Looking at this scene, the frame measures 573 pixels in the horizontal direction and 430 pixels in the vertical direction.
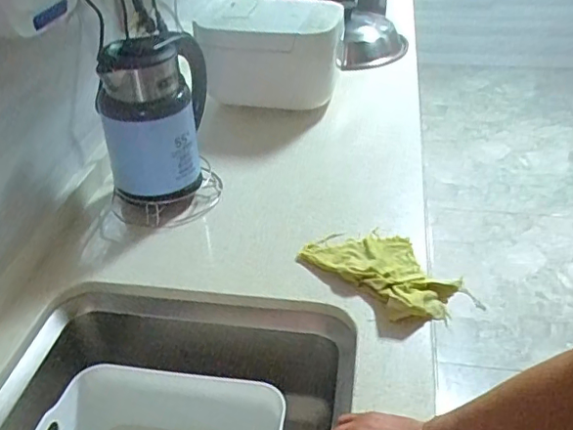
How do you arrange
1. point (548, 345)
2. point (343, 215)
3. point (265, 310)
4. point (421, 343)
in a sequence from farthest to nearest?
point (548, 345) → point (343, 215) → point (265, 310) → point (421, 343)

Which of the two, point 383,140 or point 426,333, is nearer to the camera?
point 426,333

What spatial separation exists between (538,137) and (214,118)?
1995 millimetres

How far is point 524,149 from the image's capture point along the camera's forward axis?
255.3 cm

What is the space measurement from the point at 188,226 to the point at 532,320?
4.453ft

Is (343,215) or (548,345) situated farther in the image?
(548,345)

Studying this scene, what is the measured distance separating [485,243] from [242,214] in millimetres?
1406

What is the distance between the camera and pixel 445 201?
233.2cm

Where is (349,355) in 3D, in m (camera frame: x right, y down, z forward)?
(0.088, 0.196, 0.761)

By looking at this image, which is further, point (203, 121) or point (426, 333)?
point (203, 121)

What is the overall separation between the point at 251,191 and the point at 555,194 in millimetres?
1872

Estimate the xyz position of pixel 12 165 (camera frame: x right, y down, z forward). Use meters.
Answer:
(-0.411, -0.074, 0.815)

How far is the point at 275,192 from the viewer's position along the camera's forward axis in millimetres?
969

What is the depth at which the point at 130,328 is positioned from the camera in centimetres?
80.9

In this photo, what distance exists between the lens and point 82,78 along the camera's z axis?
96.6cm

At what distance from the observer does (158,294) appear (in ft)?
2.626

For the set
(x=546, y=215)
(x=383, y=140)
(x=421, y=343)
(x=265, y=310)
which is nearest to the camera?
(x=421, y=343)

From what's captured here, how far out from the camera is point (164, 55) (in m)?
0.815

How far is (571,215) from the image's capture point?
2.275 metres

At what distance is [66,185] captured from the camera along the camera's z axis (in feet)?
3.084

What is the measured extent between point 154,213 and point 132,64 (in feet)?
0.805

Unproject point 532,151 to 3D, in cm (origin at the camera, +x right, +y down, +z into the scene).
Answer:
(115.3, -29.6, 254.9)

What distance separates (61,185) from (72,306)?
0.750 ft
